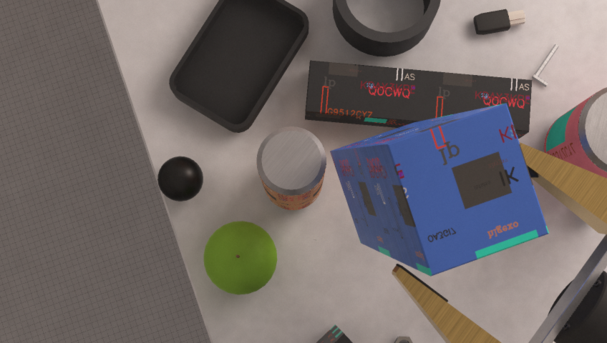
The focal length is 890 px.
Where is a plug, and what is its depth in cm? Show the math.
Pixel: (497, 21)
Edge pixels: (475, 25), (525, 16)
Span in pixels = sqrt((525 - 475)^2 + (25 - 16)^2) = 51 px
Physical span: about 4.7 cm
Depth = focal length * physical span / span in pixels = 890 * 4.7 / 51 = 82.0 cm
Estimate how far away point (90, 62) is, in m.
1.71
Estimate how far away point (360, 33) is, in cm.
77.4
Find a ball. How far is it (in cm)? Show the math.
Pixel: (180, 179)
Edge pixels: (157, 179), (202, 179)
Span in pixels = 202 - 157 = 45 px
Physical span: about 3.9 cm
Depth = focal length * physical span / span in pixels = 890 * 3.9 / 45 = 77.1 cm
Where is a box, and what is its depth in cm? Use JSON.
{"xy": [442, 190], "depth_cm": 46.4}
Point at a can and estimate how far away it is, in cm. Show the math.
Pixel: (291, 167)
Edge pixels: (257, 168), (325, 168)
Span in pixels = 325 - 257 = 68 px
Physical span: about 5.1 cm
Depth = focal length * physical span / span in pixels = 890 * 5.1 / 68 = 66.8 cm
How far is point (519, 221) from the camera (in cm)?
46.8
